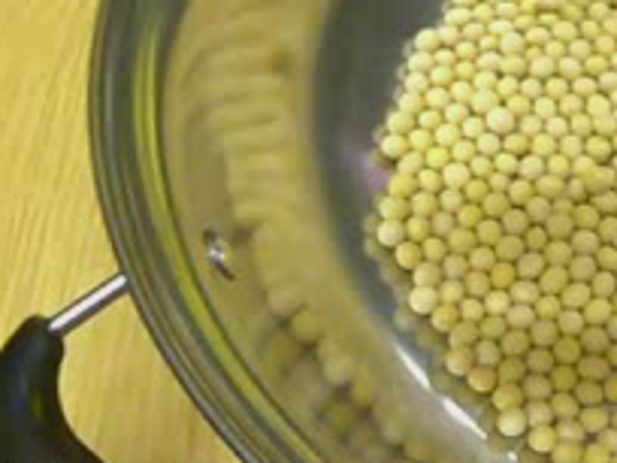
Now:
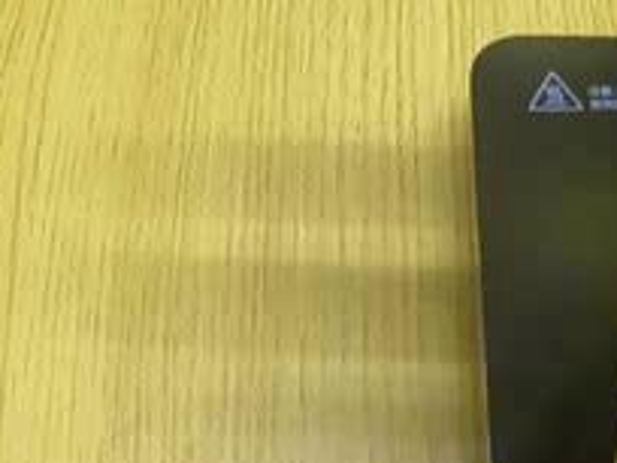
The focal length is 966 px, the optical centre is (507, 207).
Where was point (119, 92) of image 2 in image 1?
out of view
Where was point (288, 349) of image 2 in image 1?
out of view
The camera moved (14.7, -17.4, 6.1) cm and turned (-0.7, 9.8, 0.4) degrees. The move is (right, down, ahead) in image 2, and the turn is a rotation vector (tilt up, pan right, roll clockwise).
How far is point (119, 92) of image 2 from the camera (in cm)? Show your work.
In image 1: out of view, so can't triangulate
Depth by eye ≈ 27.8 cm
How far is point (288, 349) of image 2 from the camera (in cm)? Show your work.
In image 1: out of view, so can't triangulate
Depth by eye ≈ 24.6 cm
